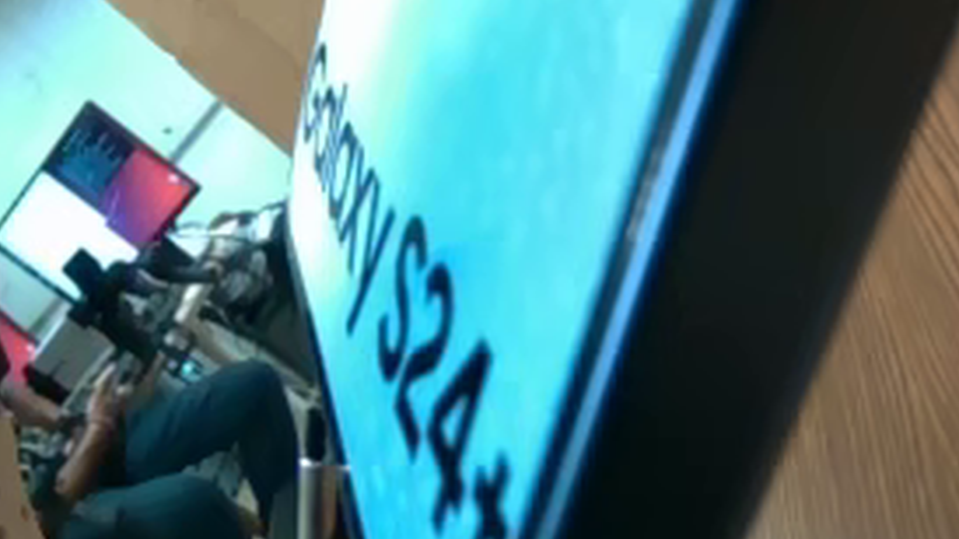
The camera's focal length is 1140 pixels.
1. Would the monitor at [106, 194] make it through a 0.2 m-wide passage? True or false?
False
